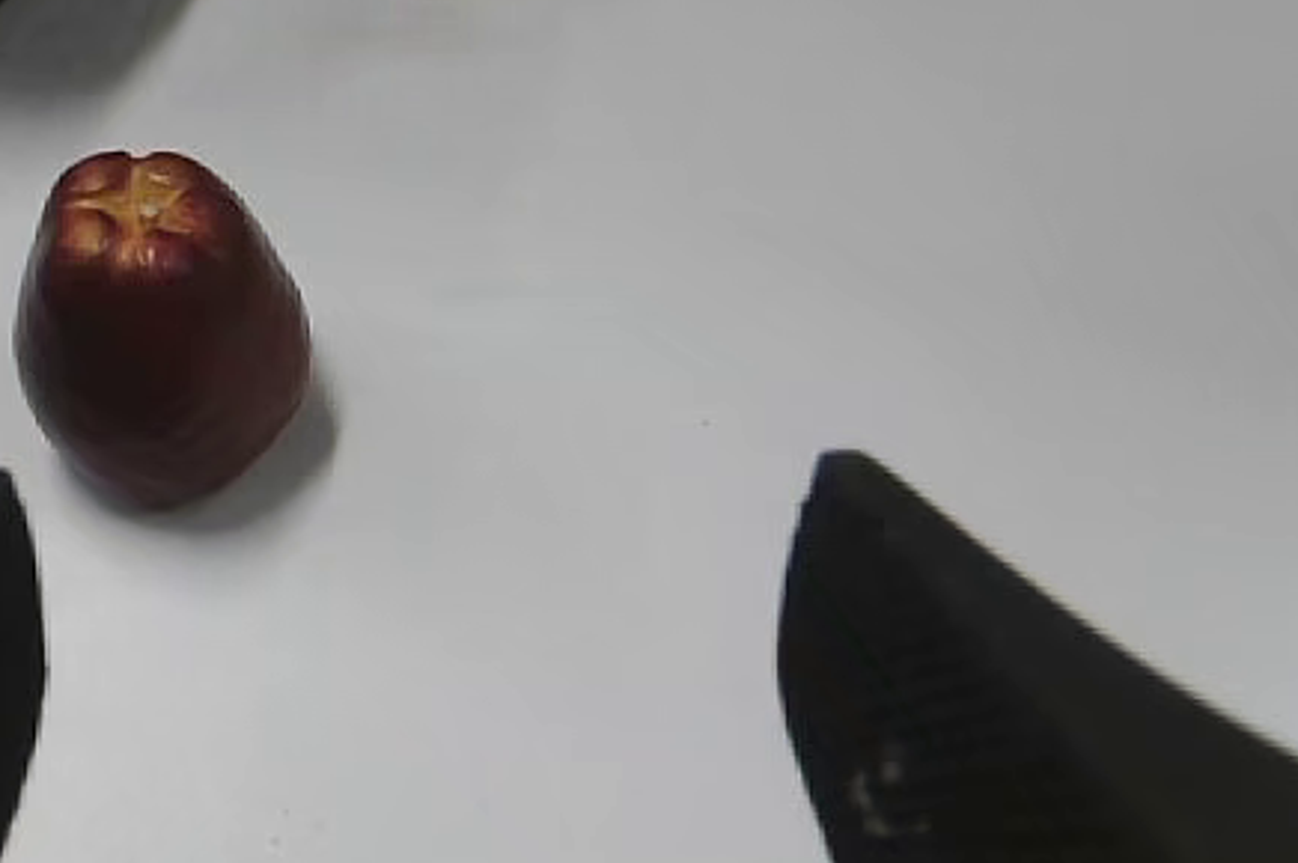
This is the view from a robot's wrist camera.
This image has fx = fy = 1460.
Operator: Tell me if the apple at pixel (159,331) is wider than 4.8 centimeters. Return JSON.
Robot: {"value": true}
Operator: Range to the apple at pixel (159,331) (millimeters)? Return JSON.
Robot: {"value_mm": 326}
